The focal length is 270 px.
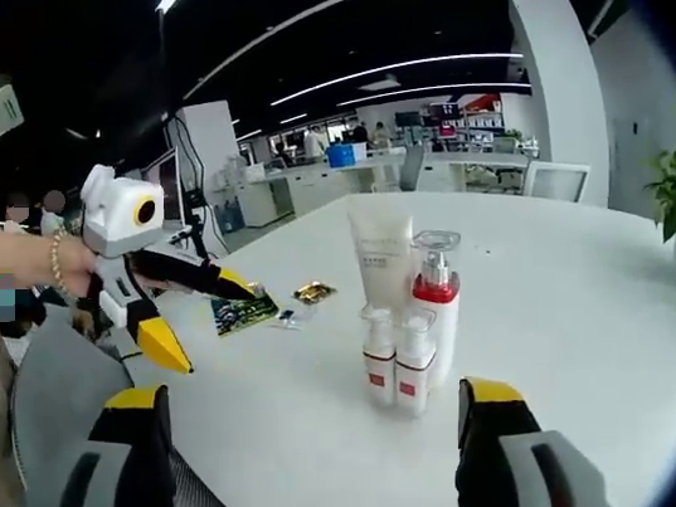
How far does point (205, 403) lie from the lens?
26.5 centimetres

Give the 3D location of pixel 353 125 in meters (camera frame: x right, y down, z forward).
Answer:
(0.373, -2.787, 5.274)

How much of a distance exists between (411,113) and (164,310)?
550.9 cm

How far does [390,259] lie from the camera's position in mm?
230

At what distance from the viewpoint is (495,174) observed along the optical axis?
357.0cm

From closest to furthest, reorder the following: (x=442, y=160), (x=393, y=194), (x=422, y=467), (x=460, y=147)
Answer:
(x=422, y=467) < (x=393, y=194) < (x=442, y=160) < (x=460, y=147)

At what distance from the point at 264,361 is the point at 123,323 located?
22.7 cm

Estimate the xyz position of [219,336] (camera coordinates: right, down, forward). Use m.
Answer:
(-0.198, 0.139, 0.398)

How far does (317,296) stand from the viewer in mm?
472

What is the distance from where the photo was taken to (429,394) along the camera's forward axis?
0.242m

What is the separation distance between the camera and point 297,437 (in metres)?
0.218

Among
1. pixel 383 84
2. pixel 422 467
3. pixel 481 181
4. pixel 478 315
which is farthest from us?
pixel 383 84

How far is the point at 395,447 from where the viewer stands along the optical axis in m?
0.192

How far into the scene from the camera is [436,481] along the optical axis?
14.9 cm

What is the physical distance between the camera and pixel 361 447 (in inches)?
7.82

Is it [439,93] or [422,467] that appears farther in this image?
[439,93]

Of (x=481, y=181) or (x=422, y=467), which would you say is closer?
(x=422, y=467)

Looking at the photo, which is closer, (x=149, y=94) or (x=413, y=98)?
(x=149, y=94)

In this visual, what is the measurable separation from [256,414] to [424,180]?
7.520 feet

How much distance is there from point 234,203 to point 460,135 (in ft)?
13.770

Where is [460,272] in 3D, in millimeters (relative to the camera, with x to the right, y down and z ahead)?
(228, 32, 456)

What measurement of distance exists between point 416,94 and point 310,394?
5898mm

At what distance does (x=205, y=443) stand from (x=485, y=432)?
28.7 centimetres
